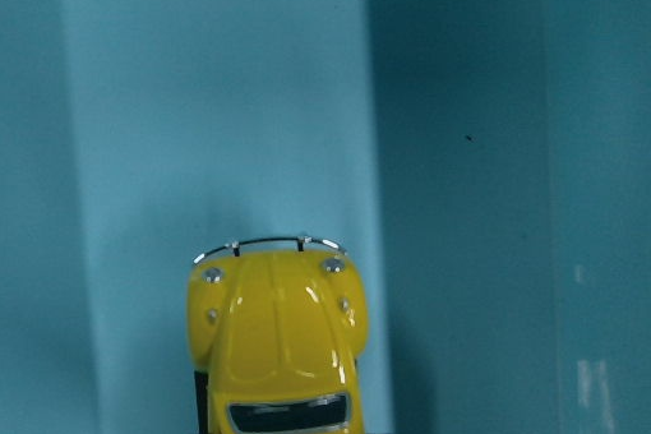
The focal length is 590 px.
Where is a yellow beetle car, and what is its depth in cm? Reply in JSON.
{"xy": [277, 313], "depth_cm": 15.1}
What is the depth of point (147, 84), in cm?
19.1
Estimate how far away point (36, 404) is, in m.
0.194
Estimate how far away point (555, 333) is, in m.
0.203
